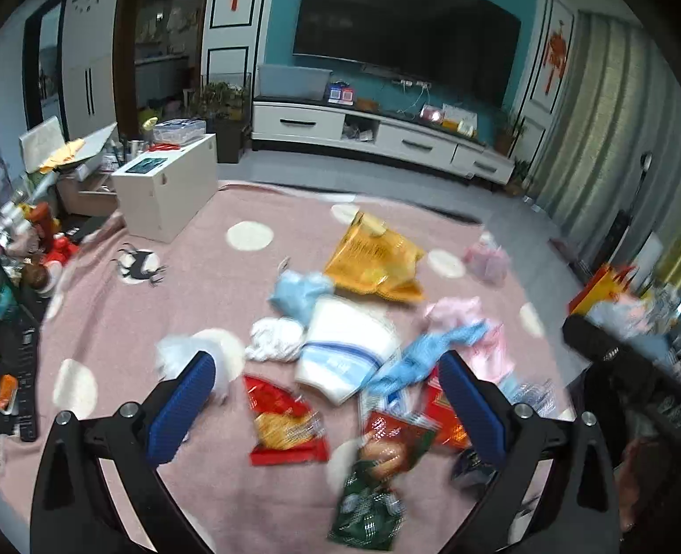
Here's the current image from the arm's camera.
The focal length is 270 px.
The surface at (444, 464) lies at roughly 214 millimetres from the camera.
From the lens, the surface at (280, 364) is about 269 millimetres away.
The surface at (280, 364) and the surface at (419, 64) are 2161 millimetres apart.
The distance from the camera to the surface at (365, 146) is 1731 millimetres.
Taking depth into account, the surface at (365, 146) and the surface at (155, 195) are 1696 millimetres apart.
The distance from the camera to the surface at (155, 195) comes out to 298 millimetres.
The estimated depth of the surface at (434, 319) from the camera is 295 millimetres.
